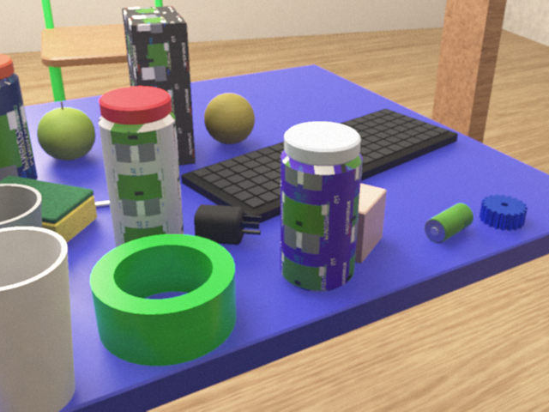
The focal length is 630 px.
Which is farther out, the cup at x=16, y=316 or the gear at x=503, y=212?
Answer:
The gear.
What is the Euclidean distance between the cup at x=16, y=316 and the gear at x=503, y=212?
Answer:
Approx. 471 millimeters.
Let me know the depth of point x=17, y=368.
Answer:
Approx. 400 millimeters.
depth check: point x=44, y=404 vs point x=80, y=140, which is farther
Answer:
Point x=80, y=140.
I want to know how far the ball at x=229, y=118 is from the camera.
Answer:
Approx. 802 millimeters.
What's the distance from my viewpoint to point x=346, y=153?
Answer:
Approx. 493 millimeters.
